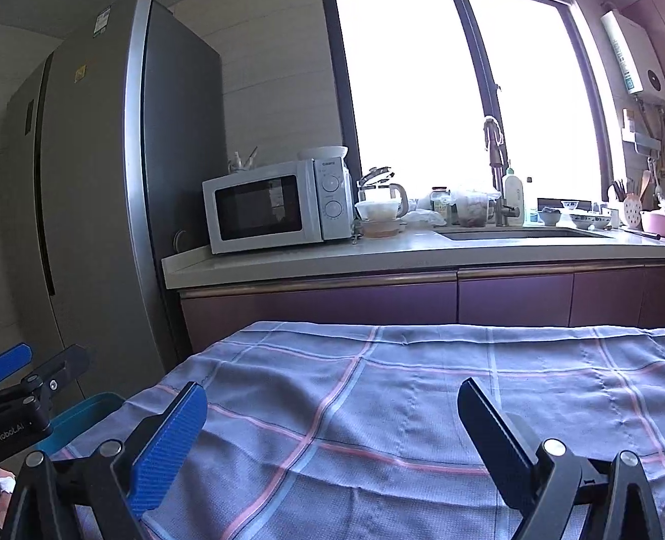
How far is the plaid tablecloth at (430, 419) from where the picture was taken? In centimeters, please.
about 25.6 centimeters
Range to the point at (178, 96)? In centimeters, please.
about 85.0 centimeters
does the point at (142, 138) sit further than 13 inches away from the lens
yep
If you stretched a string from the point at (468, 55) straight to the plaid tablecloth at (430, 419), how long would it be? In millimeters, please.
about 1579 millimeters
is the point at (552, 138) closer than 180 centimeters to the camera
yep
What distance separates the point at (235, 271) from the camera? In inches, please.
about 29.3 inches
